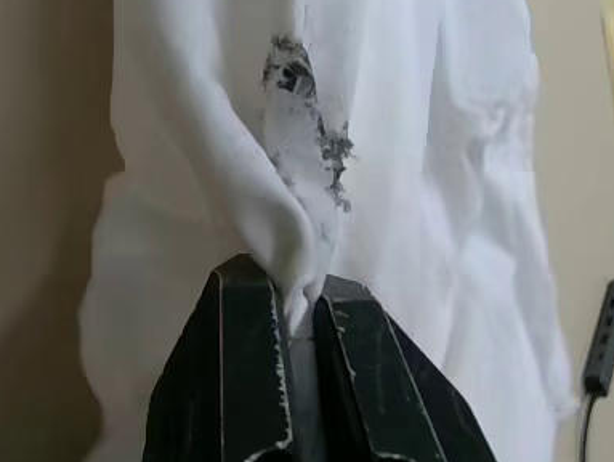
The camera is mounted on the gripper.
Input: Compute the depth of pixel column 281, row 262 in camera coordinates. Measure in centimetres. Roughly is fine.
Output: 8 centimetres
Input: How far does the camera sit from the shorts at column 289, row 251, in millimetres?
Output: 79 millimetres
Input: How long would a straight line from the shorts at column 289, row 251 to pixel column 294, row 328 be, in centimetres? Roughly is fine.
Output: 1 centimetre
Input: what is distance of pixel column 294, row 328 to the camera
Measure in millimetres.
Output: 78 millimetres
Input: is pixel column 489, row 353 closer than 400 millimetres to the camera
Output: yes
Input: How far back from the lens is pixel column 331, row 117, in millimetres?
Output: 88 millimetres
